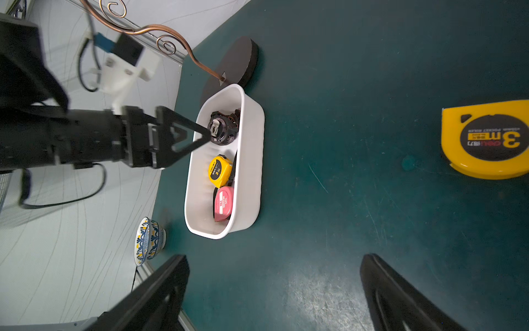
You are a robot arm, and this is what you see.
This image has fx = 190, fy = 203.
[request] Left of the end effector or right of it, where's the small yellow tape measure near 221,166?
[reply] left
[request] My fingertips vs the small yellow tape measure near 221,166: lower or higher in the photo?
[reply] lower
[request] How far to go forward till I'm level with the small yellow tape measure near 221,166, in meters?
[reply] 0.273
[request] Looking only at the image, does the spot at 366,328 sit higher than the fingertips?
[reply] no
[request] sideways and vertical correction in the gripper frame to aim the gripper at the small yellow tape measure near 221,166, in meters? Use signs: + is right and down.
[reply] [-0.099, 0.088]
